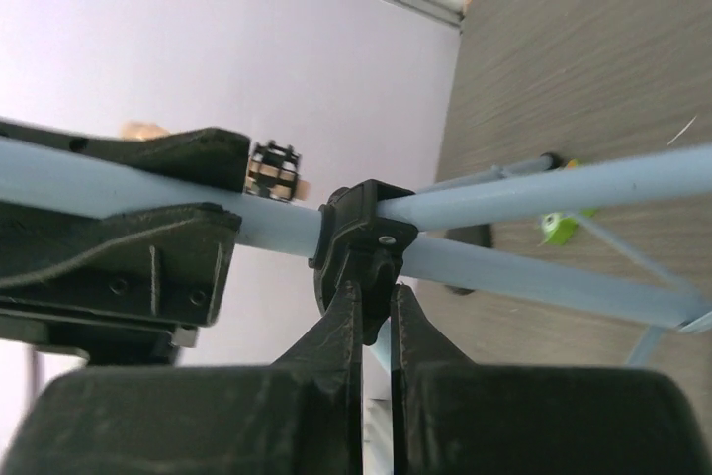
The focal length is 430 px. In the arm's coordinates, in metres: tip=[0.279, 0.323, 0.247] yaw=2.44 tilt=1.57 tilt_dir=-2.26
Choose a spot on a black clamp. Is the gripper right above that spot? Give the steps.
Black clamp: at (361, 233)
Where the gripper would land: (379, 294)
Offset right in the picture ≈ 0.013 m (measured in the arm's xy plane; from this camera angle, the point appears left of the landing spot)
Offset up in the picture ≈ 0.014 m
Picture right, in the arm's axes = (cos(yaw), sin(yaw)) = (cos(2.44), sin(2.44)) = (-0.764, 0.645)
Picture up, in the arm's axes = (-sin(yaw), cos(yaw)) = (-0.645, -0.764)
Move = offset right × picture right + offset up × picture up = 0.013 × (-0.764, 0.645) + 0.014 × (-0.645, -0.764) = (-0.019, -0.002) m
New position = tip + move = (0.279, 0.323) + (-0.019, -0.002) = (0.260, 0.321) m
Length of the move = √((-0.019)² + (-0.002)²) = 0.019 m
Lined up (within 0.02 m)? 0.019 < 0.02, so yes
